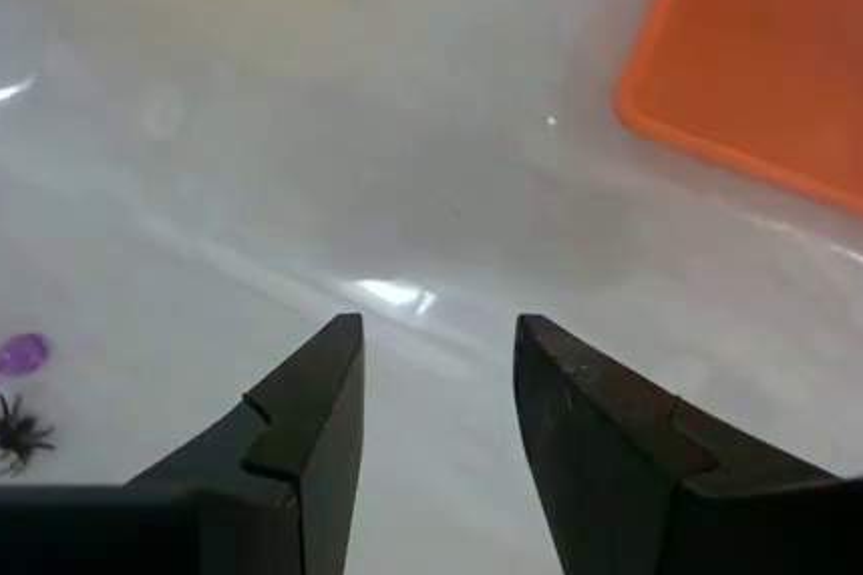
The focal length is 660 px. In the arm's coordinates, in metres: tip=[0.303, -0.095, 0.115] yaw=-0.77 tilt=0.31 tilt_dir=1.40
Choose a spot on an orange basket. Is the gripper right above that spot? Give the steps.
Orange basket: at (859, 65)
Going straight down, the gripper lands at: (487, 258)
Offset right in the image ≈ 0.116 m
Offset up in the image ≈ 0.064 m
Image right, in the arm's axes = (cos(yaw), sin(yaw)) = (cos(-0.77), sin(-0.77)) = (0.718, -0.696)
Image up, in the arm's axes = (-sin(yaw), cos(yaw)) = (0.696, 0.718)
Move = offset right * image right + offset up * image up = 0.116 * (0.718, -0.696) + 0.064 * (0.696, 0.718) = (0.128, -0.035) m
Goal = tip + move = (0.303, -0.095) + (0.128, -0.035) = (0.431, -0.130) m
Distance to move = sqrt(0.128^2 + (-0.035)^2) = 0.133 m
Lined up (within 0.02 m)? 0.133 >= 0.02, so no
